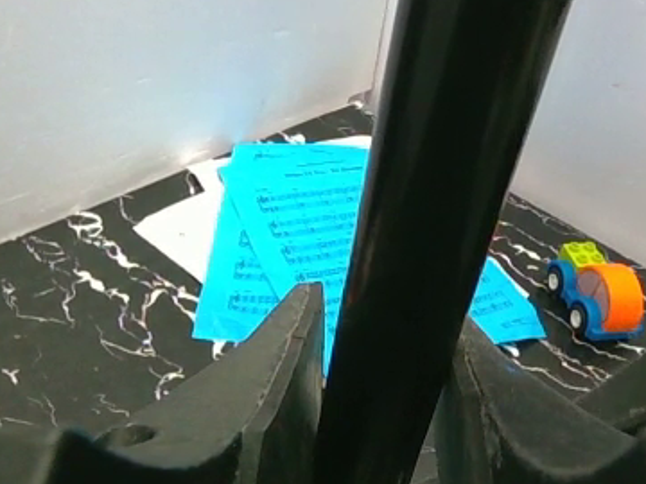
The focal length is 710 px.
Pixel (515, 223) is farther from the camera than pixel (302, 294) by 578 mm.
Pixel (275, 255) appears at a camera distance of 628 mm.
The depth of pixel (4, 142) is 571 mm.
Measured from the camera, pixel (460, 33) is 75 mm away.
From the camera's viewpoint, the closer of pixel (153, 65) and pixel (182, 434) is pixel (182, 434).
